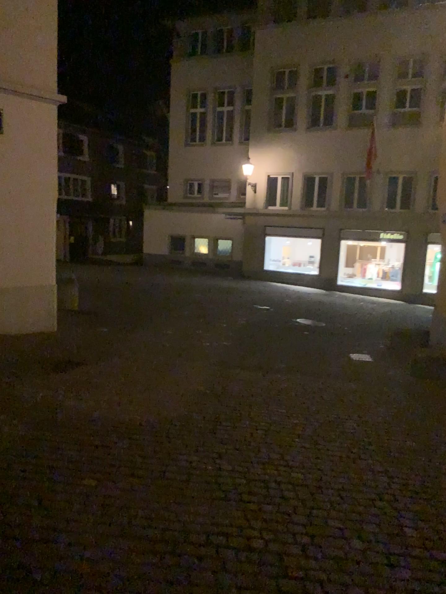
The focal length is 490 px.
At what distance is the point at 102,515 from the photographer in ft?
9.09

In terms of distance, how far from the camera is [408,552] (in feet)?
8.79

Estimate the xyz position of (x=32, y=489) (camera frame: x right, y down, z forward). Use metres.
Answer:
(-1.15, 1.21, 3.00)

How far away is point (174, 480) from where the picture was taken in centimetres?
326

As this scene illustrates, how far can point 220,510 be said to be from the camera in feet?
9.61

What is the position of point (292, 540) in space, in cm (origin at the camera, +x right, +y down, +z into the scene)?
(38, 135, 268)

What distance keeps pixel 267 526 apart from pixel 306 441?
4.83 feet

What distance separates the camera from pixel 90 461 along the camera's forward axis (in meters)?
3.44

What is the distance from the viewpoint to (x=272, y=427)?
4.48 m

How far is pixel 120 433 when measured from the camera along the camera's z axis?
3.98m

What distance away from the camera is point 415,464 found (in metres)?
3.88

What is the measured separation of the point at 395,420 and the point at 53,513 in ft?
11.1

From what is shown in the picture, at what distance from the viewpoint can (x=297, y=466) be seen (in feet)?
12.0

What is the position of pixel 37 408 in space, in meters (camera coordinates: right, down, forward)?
(-1.64, 1.04, 4.38)
